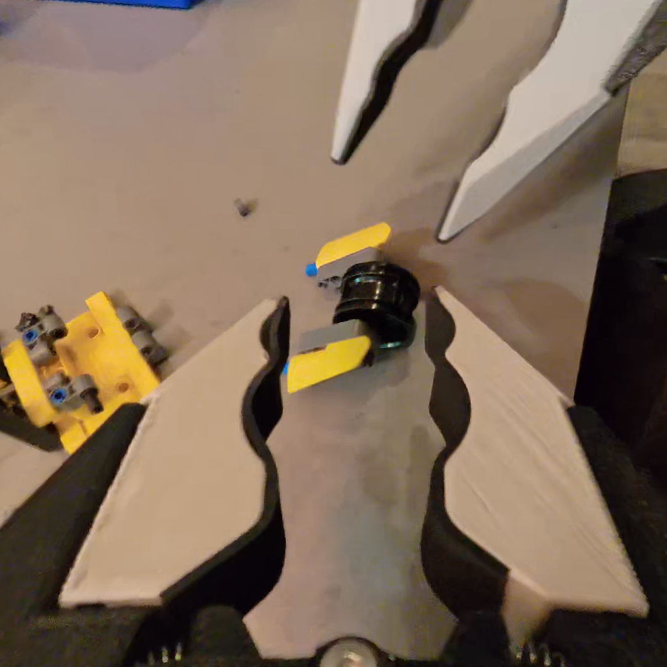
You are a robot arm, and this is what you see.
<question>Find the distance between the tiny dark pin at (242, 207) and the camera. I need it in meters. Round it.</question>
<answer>0.24 meters</answer>
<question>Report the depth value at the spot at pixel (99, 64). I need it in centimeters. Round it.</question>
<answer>33 centimeters</answer>
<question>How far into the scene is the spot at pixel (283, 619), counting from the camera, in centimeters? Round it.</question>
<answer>16 centimeters</answer>
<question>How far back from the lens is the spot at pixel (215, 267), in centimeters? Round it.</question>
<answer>23 centimeters</answer>
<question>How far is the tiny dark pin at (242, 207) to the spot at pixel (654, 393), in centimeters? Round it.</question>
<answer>19 centimeters</answer>
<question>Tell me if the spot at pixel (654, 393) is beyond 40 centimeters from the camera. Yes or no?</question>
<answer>No</answer>
